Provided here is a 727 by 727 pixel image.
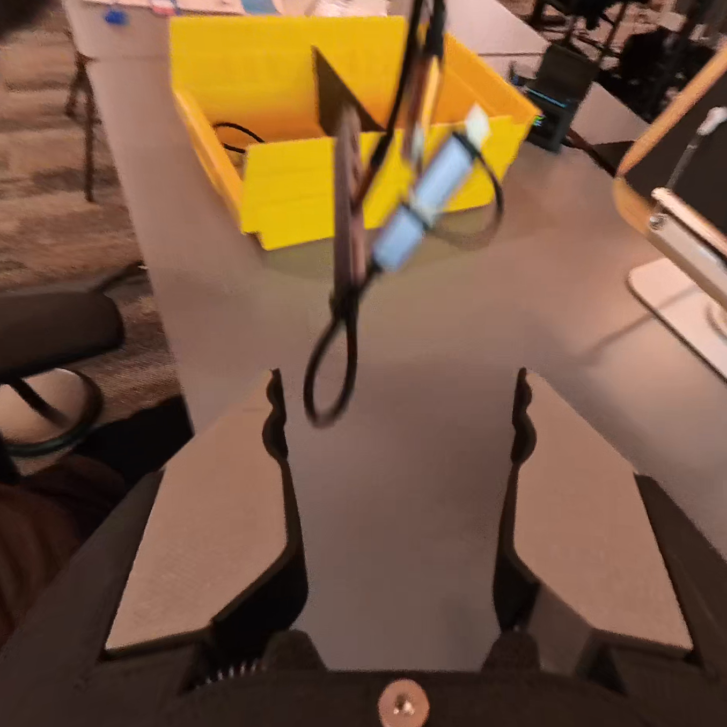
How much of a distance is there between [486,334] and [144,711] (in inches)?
14.75

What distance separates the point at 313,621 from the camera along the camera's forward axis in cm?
24.1

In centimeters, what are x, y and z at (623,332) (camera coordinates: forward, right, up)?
(40.8, 26.0, 2.6)

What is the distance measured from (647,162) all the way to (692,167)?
3.7cm

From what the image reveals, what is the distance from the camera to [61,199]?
63.81 inches

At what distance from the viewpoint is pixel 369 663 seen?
22.8 cm

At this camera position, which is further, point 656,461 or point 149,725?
point 656,461

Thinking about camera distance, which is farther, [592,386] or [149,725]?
[592,386]

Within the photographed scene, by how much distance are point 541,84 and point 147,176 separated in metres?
0.509

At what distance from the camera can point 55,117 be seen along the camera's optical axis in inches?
75.47

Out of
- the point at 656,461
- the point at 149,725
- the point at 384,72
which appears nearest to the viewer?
the point at 149,725

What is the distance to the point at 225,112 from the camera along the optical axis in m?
0.512

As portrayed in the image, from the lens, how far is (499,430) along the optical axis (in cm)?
32.9

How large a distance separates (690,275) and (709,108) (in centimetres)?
13.4

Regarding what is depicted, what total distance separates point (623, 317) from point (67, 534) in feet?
1.721

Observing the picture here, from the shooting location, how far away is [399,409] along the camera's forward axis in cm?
33.5

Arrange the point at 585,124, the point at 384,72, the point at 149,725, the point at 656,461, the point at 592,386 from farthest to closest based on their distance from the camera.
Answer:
the point at 585,124
the point at 384,72
the point at 592,386
the point at 656,461
the point at 149,725

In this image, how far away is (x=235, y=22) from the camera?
46.3 centimetres

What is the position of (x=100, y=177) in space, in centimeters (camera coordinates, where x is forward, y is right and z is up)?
(171.1, -90.5, 62.7)

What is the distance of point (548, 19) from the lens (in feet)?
10.855

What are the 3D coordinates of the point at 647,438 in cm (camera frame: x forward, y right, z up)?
(33.5, 24.1, -6.6)

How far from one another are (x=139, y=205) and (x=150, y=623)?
0.464 meters
